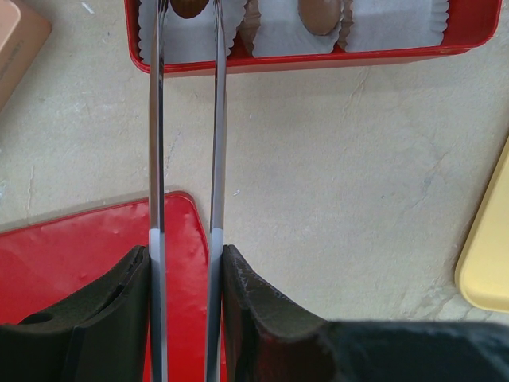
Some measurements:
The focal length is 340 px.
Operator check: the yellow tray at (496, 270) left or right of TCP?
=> right
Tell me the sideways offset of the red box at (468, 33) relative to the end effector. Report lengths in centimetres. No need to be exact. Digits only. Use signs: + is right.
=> 16
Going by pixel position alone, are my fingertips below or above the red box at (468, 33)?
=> below
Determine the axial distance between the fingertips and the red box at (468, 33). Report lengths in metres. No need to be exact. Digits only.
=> 0.12
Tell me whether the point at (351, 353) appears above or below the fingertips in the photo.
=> below
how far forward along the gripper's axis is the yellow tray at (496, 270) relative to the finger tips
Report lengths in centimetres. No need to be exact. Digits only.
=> 7
